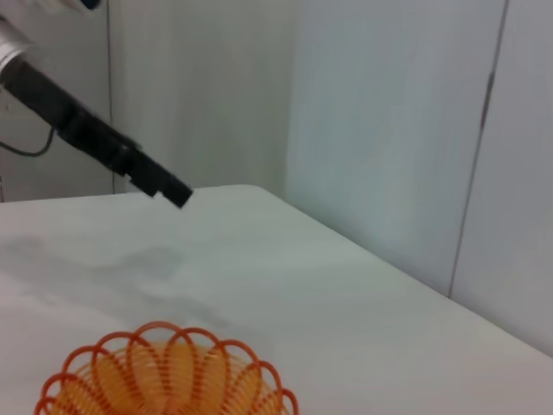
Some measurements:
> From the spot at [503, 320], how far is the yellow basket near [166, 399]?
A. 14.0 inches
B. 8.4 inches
A
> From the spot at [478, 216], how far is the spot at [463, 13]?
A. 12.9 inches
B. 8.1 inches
B
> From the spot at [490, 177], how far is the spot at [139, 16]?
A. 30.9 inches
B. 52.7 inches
B
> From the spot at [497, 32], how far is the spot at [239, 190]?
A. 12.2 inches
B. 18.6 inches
B
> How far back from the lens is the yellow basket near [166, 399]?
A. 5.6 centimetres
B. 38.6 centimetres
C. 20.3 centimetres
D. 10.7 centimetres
B
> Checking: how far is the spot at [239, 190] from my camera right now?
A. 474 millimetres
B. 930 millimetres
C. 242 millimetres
B
